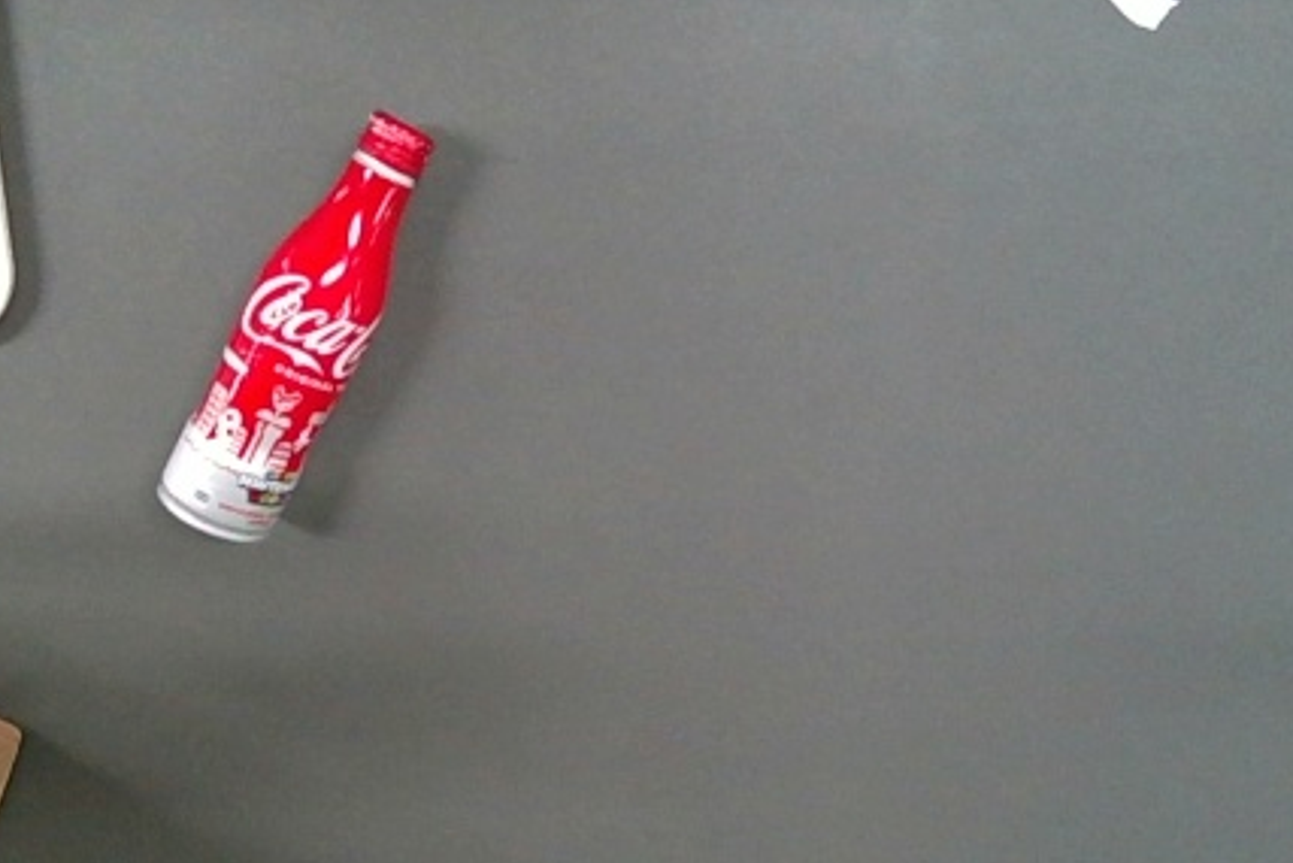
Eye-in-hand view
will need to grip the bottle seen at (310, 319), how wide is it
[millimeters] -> Roughly 50 mm.
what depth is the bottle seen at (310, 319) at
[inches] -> Roughly 18 in.
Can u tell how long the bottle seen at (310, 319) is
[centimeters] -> Roughly 18 cm.
